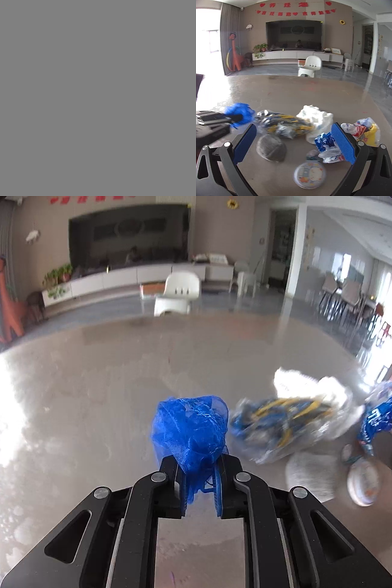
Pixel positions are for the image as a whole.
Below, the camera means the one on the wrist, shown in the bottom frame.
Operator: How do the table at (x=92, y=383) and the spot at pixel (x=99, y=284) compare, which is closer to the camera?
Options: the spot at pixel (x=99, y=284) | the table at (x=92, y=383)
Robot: the table at (x=92, y=383)
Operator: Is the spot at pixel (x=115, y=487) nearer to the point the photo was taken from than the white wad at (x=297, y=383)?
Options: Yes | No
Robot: Yes
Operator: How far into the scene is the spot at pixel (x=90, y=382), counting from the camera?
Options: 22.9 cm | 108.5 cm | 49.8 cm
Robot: 22.9 cm
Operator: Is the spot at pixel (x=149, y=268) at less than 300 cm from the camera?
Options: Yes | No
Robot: Yes
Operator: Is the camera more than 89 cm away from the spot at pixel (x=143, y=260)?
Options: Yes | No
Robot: Yes
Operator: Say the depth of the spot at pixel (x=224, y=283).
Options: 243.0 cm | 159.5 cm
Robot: 243.0 cm
